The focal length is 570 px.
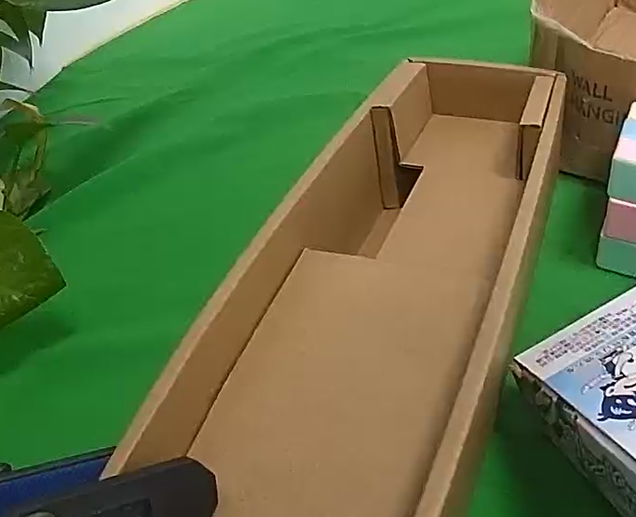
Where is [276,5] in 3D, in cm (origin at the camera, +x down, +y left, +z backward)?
(-30.2, 5.6, -62.6)

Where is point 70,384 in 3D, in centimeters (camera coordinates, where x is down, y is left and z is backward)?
(4.9, 10.9, -22.7)

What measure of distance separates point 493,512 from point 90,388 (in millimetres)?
166

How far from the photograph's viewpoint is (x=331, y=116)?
36.0cm

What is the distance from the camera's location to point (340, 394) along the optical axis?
0.534 ft

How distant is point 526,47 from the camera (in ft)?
1.42

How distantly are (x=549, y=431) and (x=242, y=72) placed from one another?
385 mm

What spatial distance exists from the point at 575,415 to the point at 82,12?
0.75 metres

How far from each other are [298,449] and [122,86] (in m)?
0.45

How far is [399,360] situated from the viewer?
6.67 inches

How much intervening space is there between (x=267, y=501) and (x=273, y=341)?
0.06m

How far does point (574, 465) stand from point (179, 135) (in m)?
0.32

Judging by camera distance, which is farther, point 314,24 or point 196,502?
point 314,24

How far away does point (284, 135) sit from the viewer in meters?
0.35

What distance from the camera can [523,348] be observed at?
19.8 cm

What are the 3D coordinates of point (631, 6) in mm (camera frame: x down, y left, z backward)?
(-270, -293, -468)

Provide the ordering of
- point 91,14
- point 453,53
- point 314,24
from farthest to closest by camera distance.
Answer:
point 91,14 > point 314,24 > point 453,53

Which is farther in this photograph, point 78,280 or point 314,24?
point 314,24

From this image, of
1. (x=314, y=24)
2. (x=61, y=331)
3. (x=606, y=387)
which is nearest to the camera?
(x=606, y=387)

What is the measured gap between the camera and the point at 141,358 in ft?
0.75

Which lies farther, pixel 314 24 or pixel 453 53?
pixel 314 24

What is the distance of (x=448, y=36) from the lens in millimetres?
464

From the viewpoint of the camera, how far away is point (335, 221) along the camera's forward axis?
0.23 m
